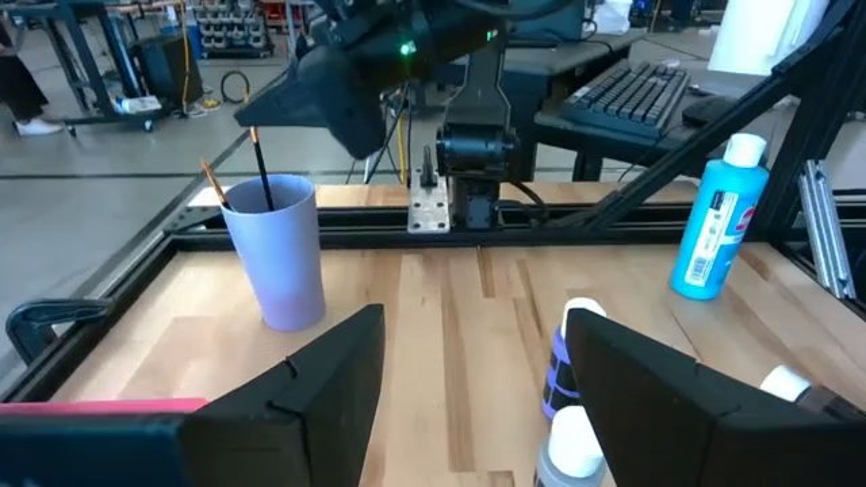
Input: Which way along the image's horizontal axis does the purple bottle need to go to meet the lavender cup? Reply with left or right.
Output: Left.
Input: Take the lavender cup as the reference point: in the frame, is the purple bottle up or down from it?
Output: Down.
